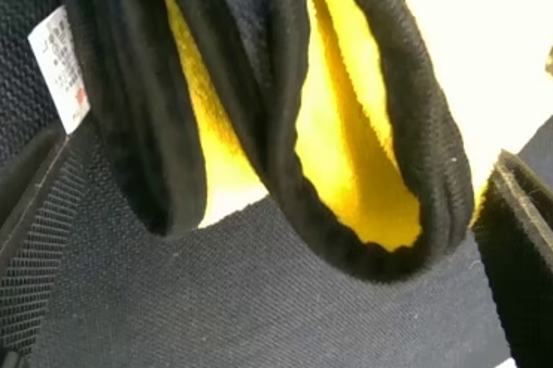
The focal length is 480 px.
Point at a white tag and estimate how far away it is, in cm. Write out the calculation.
Location: (49, 39)
Edge pixels: (45, 20), (73, 130)
Size in pixels = sqrt((73 - 45)**2 + (130 - 20)**2) = 114 px
Real size ~ 2.5 cm
Distance = focal length * real size / size in pixels = 480 * 2.5 / 114 = 10.5 cm
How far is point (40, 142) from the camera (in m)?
0.109
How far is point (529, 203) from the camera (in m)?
0.105
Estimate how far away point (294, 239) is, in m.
0.178
